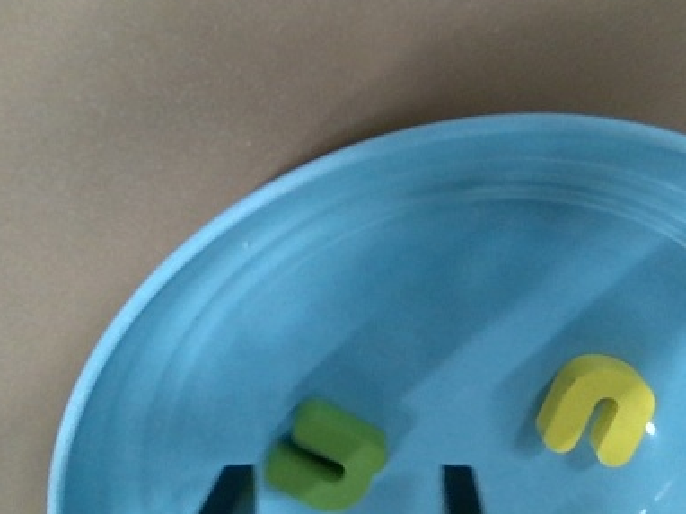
(1) Along the viewing direction, how far away is the blue plate @ (257, 248)? (Unit: centimeters)
Solution: 14.4
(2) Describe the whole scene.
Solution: A shiny blue plate or shallow dish sits on a plain brownish surface and extends past the edges of the view. On it are two small U-shaped pieces, a green one near the bottom and a yellow one to the right. Two dark gripper tips show at the bottom edge, on either side of the green piece.
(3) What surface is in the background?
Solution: A plain brownish-tan surface
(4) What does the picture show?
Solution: A green and a yellow U-shaped piece lie on a blue dish, with dark gripper tips at the bottom edge of the view.
